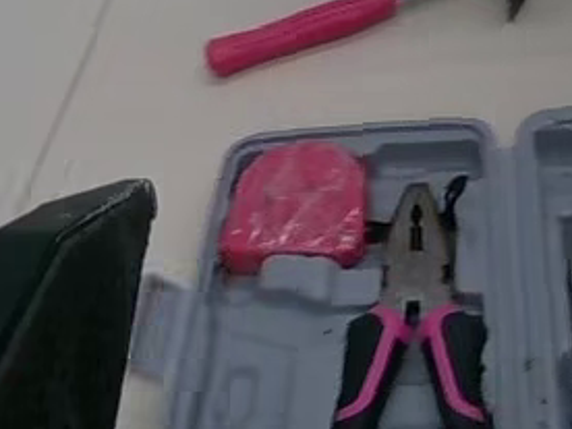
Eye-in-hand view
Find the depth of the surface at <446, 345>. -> 277 mm
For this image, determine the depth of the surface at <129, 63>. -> 454 mm
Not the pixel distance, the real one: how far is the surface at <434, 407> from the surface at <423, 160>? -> 106 mm
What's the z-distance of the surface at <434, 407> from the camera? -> 281 mm
